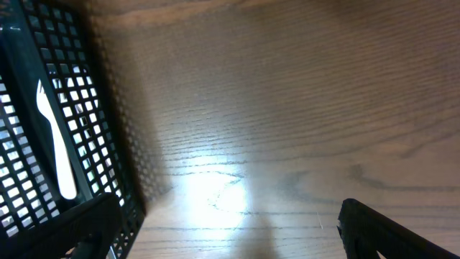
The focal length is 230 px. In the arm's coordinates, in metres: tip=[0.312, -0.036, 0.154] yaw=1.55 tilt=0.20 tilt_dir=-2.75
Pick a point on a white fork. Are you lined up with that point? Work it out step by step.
White fork: at (66, 182)
Spot straight below the gripper: (241, 123)
Error right in the picture ~ -0.217 m
Error up in the picture ~ -0.081 m
Picture right, in the arm's axes = (cos(yaw), sin(yaw)) = (cos(1.55), sin(1.55)) = (0.021, 1.000)
Picture up, in the arm's axes = (-sin(yaw), cos(yaw)) = (-1.000, 0.021)
Move = error right * picture right + error up * picture up = -0.217 * (0.021, 1.000) + (-0.081) * (-1.000, 0.021) = (0.076, -0.219) m
New position = tip + move = (0.312, -0.036) + (0.076, -0.219) = (0.388, -0.255) m
Length of the move = sqrt(0.076**2 + (-0.219)**2) = 0.232 m
Lined up (within 0.02 m)? 0.232 >= 0.02, so no
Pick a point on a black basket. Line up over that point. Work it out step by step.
Black basket: at (47, 53)
Spot straight below the gripper: (241, 123)
Error right in the picture ~ -0.156 m
Error up in the picture ~ 0.070 m
Picture right, in the arm's axes = (cos(yaw), sin(yaw)) = (cos(1.55), sin(1.55)) = (0.021, 1.000)
Picture up, in the arm's axes = (-sin(yaw), cos(yaw)) = (-1.000, 0.021)
Move = error right * picture right + error up * picture up = -0.156 * (0.021, 1.000) + 0.070 * (-1.000, 0.021) = (-0.073, -0.155) m
New position = tip + move = (0.312, -0.036) + (-0.073, -0.155) = (0.239, -0.191) m
Length of the move = sqrt((-0.073)**2 + (-0.155)**2) = 0.171 m
Lined up to begin with (within 0.02 m)? 0.171 >= 0.02, so no
